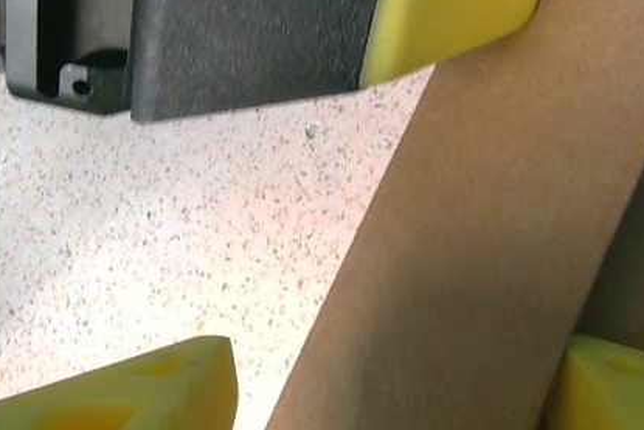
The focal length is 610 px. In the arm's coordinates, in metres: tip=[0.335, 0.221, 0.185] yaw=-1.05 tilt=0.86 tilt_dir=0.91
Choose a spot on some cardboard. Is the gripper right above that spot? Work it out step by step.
Cardboard: pixel (415, 393)
Where the gripper would land: (406, 364)
Gap right in the picture ~ 0.001 m
Gap up in the picture ~ -0.004 m
Picture right, in the arm's axes = (cos(yaw), sin(yaw)) = (cos(-1.05), sin(-1.05)) = (0.498, -0.867)
Picture up, in the arm's axes = (-sin(yaw), cos(yaw)) = (0.867, 0.498)
Move = gap right * picture right + gap up * picture up = 0.001 * (0.498, -0.867) + (-0.004) * (0.867, 0.498) = (-0.003, -0.003) m
Target = tip + move = (0.335, 0.221) + (-0.003, -0.003) = (0.332, 0.218) m
Length of the move = sqrt((-0.003)**2 + (-0.003)**2) = 0.004 m
Lined up (within 0.02 m)? 0.004 < 0.02, so yes
